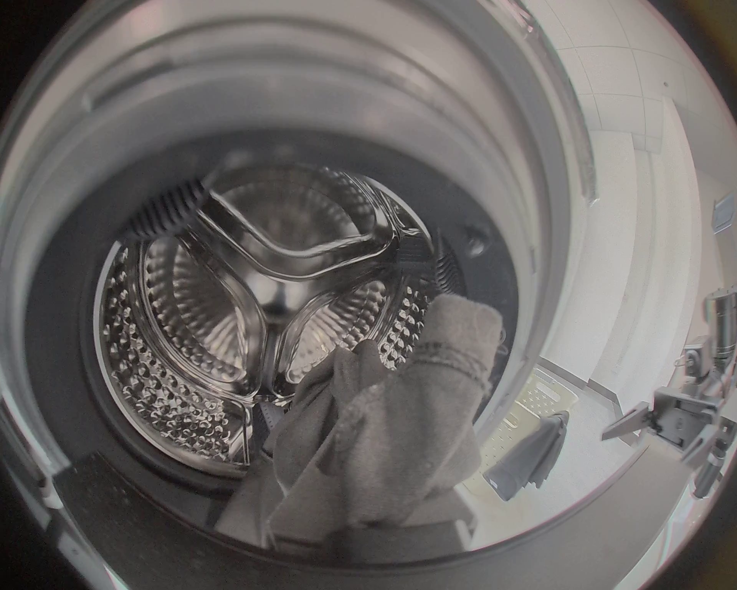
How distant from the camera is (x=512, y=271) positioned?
9.3 centimetres

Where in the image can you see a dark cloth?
[530,456]

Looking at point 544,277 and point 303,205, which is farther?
point 303,205

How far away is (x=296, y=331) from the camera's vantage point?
0.351 m

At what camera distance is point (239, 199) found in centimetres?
25.9

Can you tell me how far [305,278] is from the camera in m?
0.320

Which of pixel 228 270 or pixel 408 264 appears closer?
pixel 228 270

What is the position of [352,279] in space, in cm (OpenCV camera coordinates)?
(-3.3, -2.9, 38.1)

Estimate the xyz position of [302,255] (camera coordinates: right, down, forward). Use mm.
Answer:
(-108, -64, 312)

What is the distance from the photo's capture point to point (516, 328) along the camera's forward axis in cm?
12.2

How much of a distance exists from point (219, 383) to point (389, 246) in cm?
43.8

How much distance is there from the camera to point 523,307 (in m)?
0.120

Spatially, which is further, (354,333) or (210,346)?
(354,333)

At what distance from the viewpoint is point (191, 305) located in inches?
10.55

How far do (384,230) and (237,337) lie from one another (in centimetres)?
34.0

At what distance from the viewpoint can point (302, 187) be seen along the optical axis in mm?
304

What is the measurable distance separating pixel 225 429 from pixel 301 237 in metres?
0.369

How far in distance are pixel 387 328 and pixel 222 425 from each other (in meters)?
0.390
